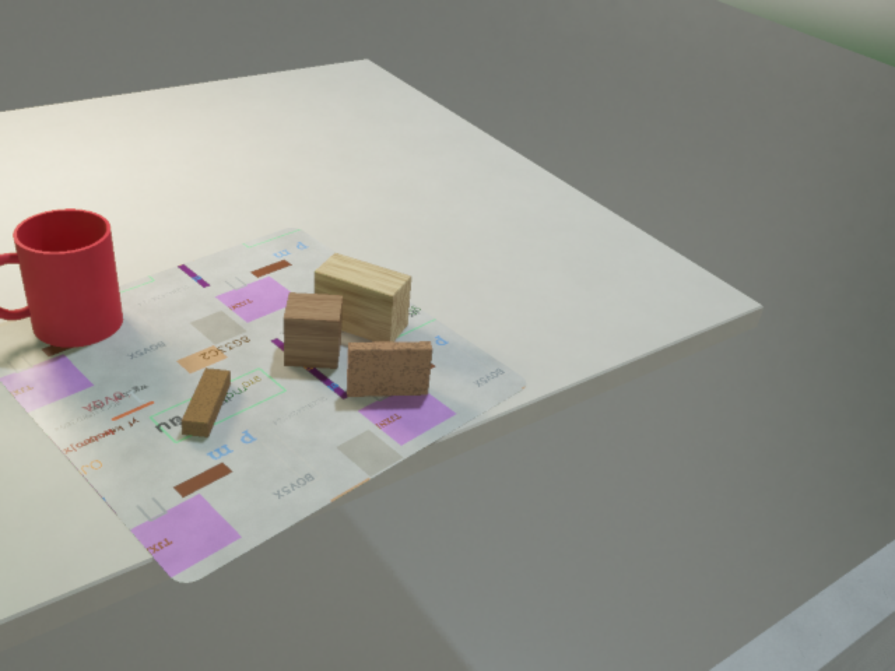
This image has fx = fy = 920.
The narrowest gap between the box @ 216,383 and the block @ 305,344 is 51 millimetres.
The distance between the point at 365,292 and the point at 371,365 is 88 millimetres.
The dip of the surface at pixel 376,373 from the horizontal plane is 90°.
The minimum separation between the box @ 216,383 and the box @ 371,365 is 100 millimetres.
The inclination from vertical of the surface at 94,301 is 0°.
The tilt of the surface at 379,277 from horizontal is 0°.
